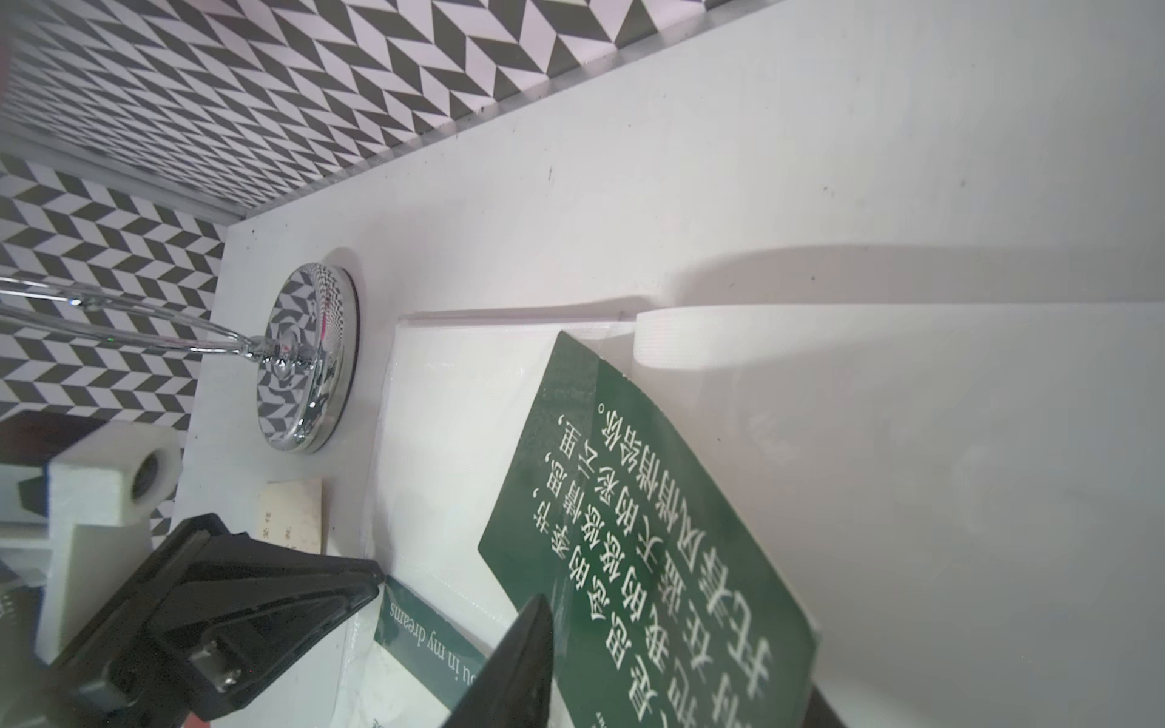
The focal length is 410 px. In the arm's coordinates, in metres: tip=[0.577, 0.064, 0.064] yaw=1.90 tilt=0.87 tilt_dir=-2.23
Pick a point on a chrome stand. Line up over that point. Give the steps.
Chrome stand: pixel (305, 347)
Where the gripper would land: (690, 571)
Gap right in the image ≈ -0.308 m
Gap up in the image ≈ 0.118 m
Image right, in the arm's axes = (cos(yaw), sin(yaw)) = (cos(1.90), sin(1.90)) = (-0.323, 0.946)
Image up, in the arm's axes = (-sin(yaw), cos(yaw)) = (-0.946, -0.323)
Move = gap right × image right + gap up × image up = -0.308 × (-0.323, 0.946) + 0.118 × (-0.946, -0.323) = (-0.012, -0.329) m
Goal = tip + move = (0.577, 0.064) + (-0.012, -0.329) = (0.565, -0.265) m
Distance to move = √((-0.012)² + (-0.329)²) = 0.329 m
Lined up already (within 0.02 m)? 0.329 ≥ 0.02, so no
